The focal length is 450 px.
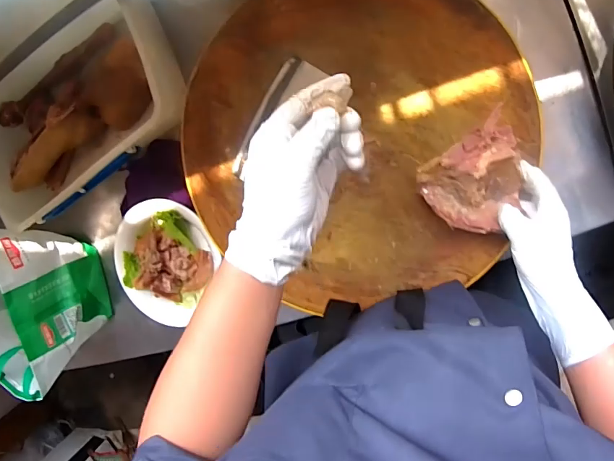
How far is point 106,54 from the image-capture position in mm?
633

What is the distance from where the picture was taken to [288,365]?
1.887 feet

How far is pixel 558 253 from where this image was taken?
406 mm

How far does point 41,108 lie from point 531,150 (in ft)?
2.547

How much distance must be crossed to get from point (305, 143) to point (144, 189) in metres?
0.419

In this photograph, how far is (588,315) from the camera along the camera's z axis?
376 millimetres

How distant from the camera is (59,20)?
0.417 m

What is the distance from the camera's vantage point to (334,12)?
1.657ft

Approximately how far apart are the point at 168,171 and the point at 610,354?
2.046 ft

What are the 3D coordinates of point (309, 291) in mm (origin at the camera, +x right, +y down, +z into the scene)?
(3, 81, 590)

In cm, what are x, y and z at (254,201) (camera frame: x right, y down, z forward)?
(-4.2, -2.3, 35.5)

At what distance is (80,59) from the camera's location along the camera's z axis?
0.622 m

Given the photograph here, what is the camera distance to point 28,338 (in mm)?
592

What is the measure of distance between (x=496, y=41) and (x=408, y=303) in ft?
1.082

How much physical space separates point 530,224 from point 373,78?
0.839 ft

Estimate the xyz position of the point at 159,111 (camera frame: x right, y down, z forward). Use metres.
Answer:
(-0.191, -0.147, 0.533)

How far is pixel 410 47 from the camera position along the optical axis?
19.60 inches
